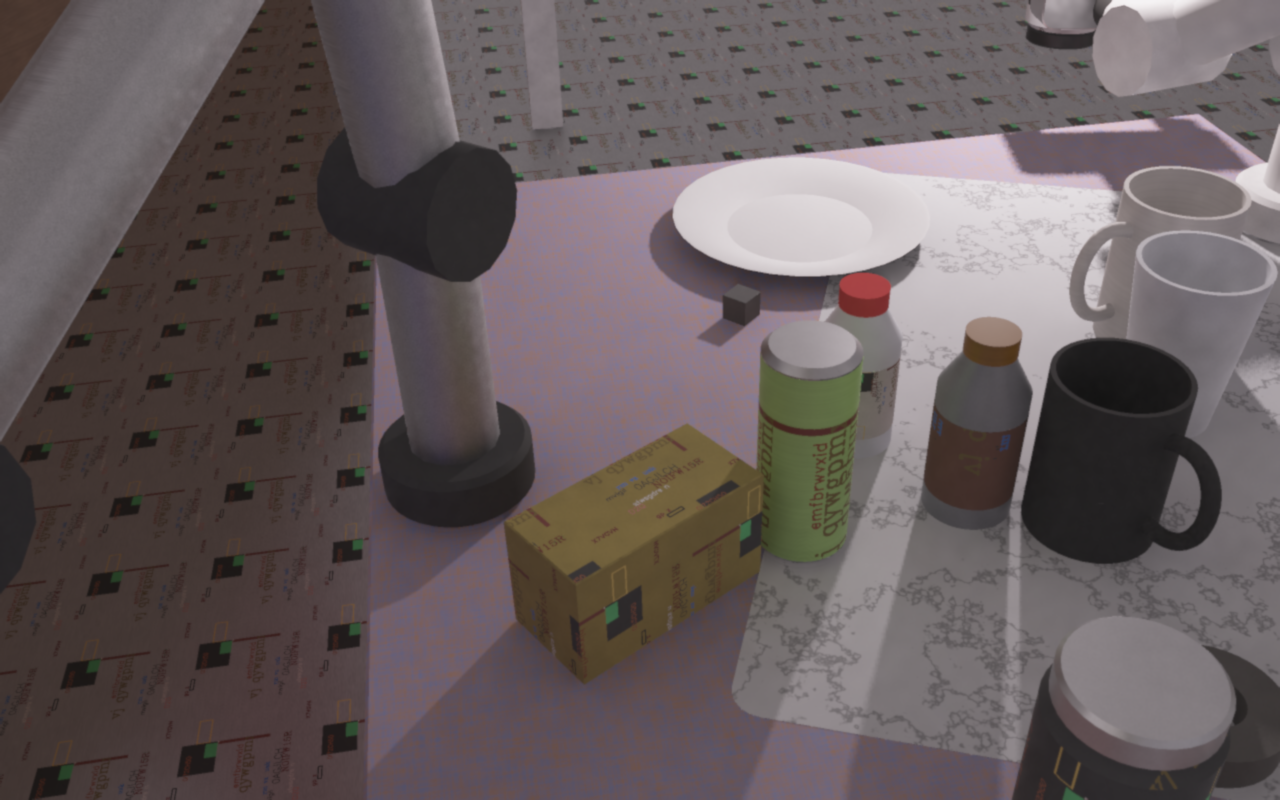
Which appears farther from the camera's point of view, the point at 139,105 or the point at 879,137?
the point at 879,137

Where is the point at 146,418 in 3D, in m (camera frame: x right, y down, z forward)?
(-0.984, 0.037, 2.409)

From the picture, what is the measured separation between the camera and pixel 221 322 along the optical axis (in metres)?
2.695

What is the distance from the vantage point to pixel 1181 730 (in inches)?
15.80

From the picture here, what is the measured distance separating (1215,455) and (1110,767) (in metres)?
0.403

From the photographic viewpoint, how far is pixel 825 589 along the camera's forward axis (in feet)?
2.188

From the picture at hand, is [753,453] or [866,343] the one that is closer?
[866,343]

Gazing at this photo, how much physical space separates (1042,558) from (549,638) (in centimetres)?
28.2

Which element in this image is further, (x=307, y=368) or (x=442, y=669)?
(x=307, y=368)

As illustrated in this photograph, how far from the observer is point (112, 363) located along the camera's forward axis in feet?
8.444

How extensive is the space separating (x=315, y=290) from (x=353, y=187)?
227.0cm

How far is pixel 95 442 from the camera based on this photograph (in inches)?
92.50

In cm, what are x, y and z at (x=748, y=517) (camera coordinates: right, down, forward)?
(5.8, 6.3, 64.6)

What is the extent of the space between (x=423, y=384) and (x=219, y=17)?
0.271m

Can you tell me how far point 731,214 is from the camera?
3.350 ft

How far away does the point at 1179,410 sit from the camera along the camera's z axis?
0.620 meters

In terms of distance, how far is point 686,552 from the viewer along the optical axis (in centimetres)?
62.3
